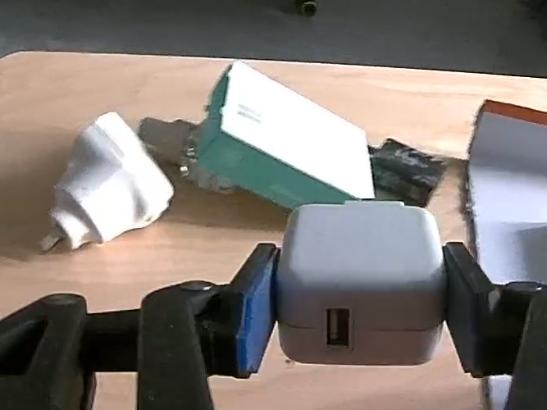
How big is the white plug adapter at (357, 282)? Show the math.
True span ≈ 3.4 cm
Opposite edges: (275, 282), (444, 282)
Span in the image = 444 - 275 = 169 px
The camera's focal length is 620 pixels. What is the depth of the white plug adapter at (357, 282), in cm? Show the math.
Distance from the camera = focal length · true span / span in the image = 620 · 3.4 / 169 = 12.5 cm
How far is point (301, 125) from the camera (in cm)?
34.5
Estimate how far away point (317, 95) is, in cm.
46.3
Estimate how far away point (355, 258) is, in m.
0.127
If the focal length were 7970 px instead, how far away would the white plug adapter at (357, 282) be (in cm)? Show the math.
Distance from the camera = focal length · true span / span in the image = 7970 · 3.4 / 169 = 160.3 cm
